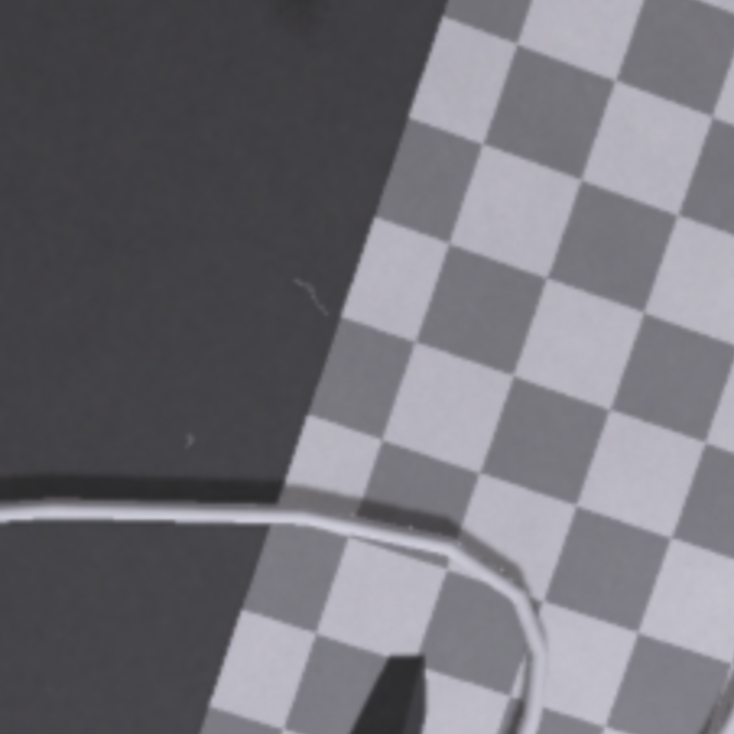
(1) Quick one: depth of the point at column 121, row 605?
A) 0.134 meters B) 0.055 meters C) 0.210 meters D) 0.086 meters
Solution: C
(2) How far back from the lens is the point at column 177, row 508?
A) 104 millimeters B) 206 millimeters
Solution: B
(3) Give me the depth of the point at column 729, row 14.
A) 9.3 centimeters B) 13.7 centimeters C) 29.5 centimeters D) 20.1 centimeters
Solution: D
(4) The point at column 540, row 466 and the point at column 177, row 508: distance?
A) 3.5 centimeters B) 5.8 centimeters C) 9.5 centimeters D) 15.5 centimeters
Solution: B
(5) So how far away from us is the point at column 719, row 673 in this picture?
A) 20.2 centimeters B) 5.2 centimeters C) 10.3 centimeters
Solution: A
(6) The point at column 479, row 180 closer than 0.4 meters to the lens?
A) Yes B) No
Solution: A
